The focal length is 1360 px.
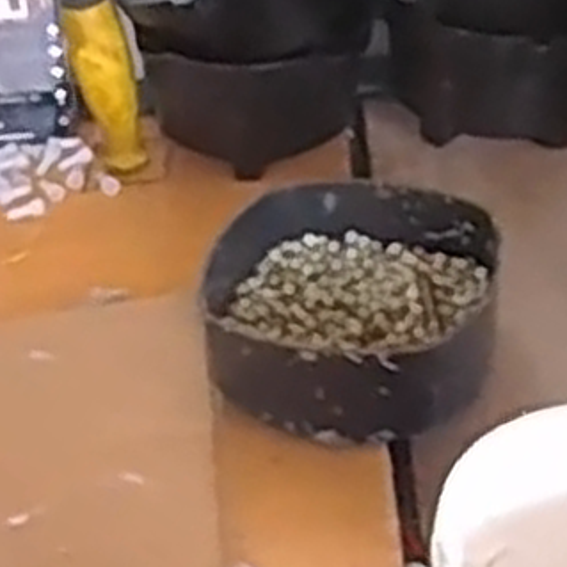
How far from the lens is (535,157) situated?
2.430 feet

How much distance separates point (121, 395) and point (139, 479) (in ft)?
0.162

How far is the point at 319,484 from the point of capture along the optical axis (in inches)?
21.22

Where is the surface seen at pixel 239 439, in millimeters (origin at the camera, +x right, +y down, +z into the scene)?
(-18, 64, 555)

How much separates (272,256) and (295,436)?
103mm

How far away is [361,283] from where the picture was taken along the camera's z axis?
0.610 meters

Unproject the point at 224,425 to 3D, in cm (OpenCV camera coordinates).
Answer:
(-2.4, 5.8, 56.0)

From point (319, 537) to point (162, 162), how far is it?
296mm

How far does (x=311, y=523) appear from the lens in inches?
20.60

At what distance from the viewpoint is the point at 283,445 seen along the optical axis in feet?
1.825

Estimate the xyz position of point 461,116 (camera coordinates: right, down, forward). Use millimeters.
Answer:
(91, -86, 708)

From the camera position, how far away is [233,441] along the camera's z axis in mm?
555

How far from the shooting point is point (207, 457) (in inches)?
21.55

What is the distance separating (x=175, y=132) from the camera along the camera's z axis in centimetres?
76.5

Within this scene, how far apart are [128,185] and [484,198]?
0.627ft

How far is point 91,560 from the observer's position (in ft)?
1.663

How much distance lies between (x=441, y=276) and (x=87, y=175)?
0.238 m
